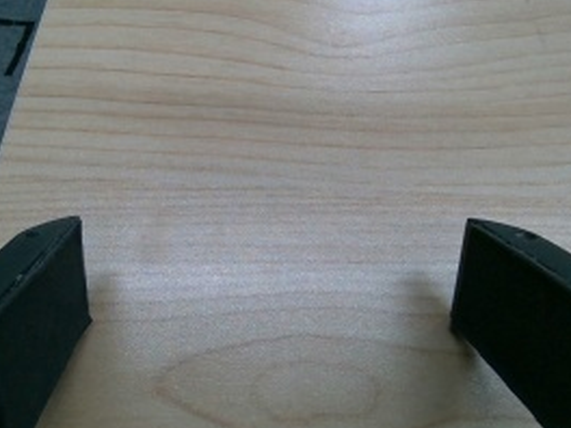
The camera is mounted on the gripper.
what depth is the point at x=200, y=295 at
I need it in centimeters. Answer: About 10.3cm
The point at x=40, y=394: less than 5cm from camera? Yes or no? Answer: No
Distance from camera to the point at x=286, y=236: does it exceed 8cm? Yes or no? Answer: Yes
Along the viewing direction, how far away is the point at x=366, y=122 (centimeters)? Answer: About 12.9cm
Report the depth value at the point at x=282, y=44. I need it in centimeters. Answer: About 13.8cm
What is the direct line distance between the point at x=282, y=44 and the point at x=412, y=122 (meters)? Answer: About 0.043m
